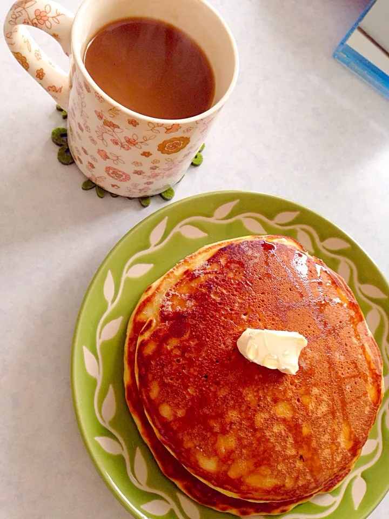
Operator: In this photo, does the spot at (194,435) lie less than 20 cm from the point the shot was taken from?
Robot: No
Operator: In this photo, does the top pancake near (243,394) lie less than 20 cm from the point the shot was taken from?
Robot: No
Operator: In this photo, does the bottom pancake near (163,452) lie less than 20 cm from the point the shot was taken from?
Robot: No
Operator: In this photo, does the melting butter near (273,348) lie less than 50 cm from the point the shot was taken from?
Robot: Yes
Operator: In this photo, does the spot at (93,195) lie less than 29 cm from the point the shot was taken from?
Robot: No
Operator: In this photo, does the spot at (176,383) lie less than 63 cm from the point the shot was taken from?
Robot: Yes
